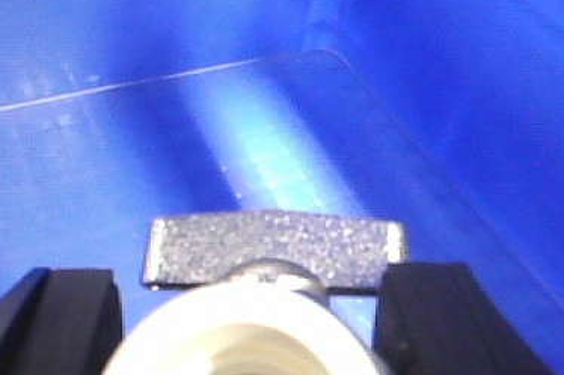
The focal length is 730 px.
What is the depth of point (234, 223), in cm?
11.7
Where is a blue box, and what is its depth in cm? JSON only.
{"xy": [480, 29], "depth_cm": 40.4}
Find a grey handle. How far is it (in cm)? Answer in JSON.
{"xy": [272, 252], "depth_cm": 11.0}
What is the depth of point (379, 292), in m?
0.106
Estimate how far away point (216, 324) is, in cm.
10.0
